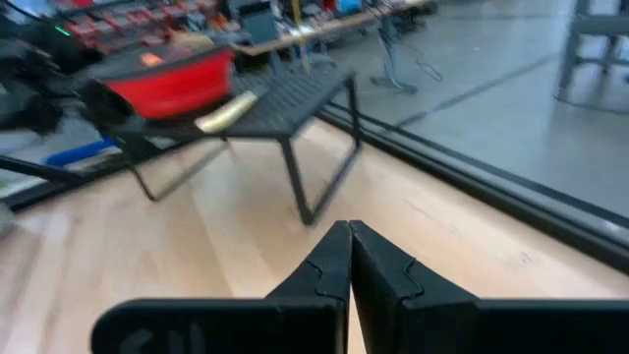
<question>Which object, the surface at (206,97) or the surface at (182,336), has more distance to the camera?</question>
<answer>the surface at (206,97)</answer>
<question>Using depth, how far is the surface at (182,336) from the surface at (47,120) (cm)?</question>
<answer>59 cm</answer>
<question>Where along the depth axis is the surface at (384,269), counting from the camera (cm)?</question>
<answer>7 cm</answer>
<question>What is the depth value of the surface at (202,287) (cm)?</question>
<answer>36 cm</answer>
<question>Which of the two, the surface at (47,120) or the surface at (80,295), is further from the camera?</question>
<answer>the surface at (47,120)</answer>
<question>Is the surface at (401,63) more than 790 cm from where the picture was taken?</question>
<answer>no</answer>
